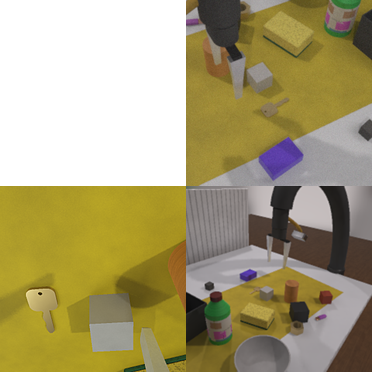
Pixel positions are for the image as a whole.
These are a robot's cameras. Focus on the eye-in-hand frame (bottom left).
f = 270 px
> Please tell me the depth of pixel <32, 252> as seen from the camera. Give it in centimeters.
about 22.7cm
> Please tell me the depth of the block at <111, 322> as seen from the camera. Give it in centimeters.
about 22.6cm
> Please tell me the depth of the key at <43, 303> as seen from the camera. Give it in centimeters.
about 25.8cm
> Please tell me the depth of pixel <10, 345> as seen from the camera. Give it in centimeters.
about 30.1cm
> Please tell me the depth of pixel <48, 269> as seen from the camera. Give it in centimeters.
about 23.7cm
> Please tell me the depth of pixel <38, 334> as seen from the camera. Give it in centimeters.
about 29.0cm
